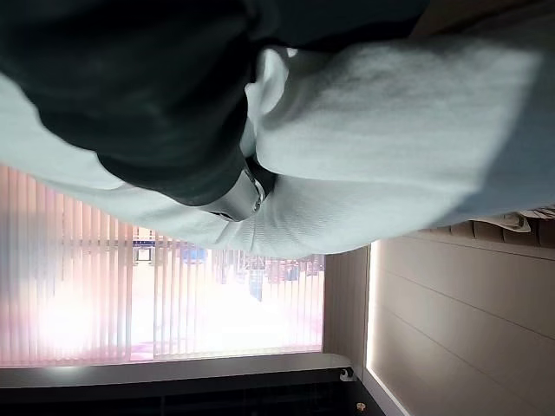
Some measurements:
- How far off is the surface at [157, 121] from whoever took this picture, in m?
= 0.068
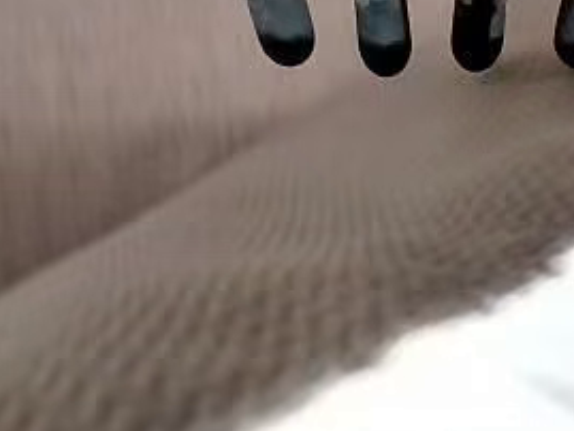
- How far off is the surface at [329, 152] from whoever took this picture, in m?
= 0.155
